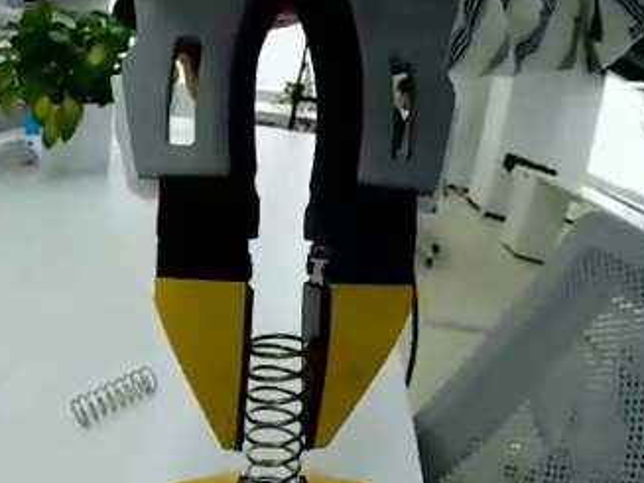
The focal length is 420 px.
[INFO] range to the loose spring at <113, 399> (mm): 197
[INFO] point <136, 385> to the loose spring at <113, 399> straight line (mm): 18
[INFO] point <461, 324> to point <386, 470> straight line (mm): 2018
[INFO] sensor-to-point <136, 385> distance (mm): 212
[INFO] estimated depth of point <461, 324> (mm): 2066
